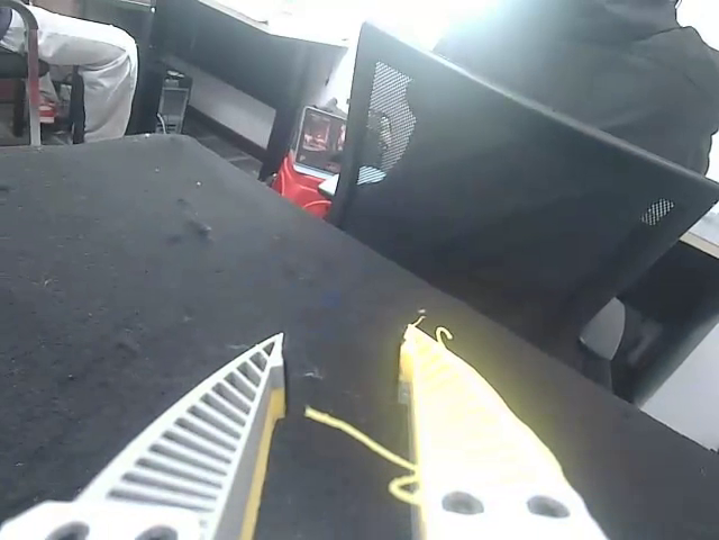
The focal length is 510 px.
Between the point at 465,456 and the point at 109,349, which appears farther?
the point at 109,349

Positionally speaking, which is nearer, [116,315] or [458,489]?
[458,489]

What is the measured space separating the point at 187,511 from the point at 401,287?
0.45 meters

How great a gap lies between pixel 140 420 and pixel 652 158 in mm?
568

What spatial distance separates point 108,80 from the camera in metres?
1.50

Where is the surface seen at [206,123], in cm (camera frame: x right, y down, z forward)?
(-68.5, -67.6, 247.1)

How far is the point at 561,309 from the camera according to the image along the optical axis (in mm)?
733

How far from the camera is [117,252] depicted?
0.41 m

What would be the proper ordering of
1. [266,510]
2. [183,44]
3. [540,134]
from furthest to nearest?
[183,44], [540,134], [266,510]

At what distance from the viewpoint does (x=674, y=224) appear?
0.59 metres

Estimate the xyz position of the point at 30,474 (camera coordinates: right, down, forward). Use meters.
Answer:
(-0.149, 0.099, 0.239)

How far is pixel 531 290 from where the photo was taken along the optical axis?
725 mm

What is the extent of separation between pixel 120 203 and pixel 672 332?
5.947 feet

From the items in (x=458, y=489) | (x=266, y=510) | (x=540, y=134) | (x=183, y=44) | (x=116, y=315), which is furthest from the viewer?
(x=183, y=44)

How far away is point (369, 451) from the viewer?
315mm

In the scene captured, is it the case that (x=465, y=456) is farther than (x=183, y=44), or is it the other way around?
(x=183, y=44)

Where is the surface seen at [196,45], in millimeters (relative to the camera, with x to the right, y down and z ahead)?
(-614, -879, 2070)

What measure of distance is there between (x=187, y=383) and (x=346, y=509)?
121mm

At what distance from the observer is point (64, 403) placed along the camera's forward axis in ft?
0.90

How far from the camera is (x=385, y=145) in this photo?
75.9 centimetres

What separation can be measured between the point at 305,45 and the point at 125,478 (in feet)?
6.55

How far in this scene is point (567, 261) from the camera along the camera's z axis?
68.7 centimetres

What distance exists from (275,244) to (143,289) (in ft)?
0.51
